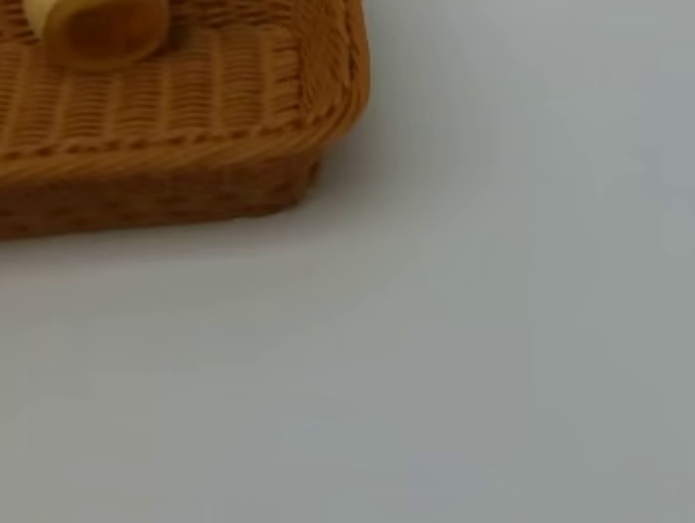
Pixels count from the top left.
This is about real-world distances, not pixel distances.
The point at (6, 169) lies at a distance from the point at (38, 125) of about 11.0 cm.
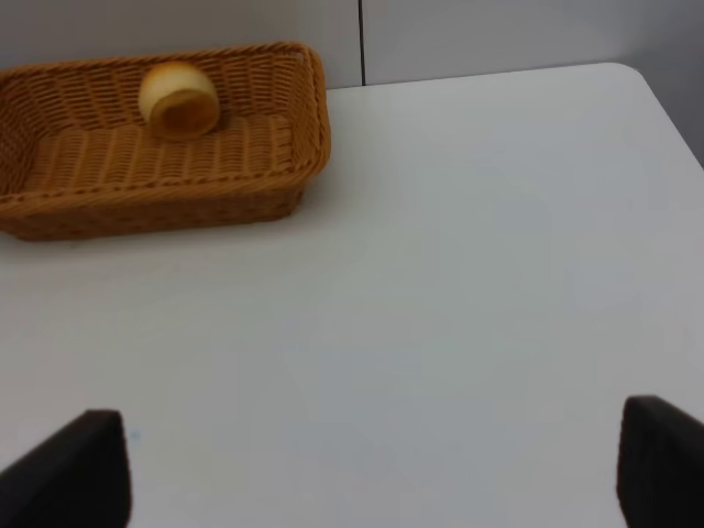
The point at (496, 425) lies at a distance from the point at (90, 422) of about 32.8 cm.
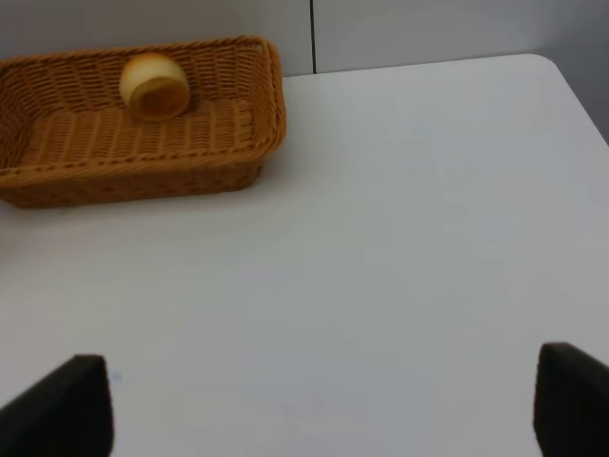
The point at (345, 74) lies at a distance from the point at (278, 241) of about 26.5 cm.
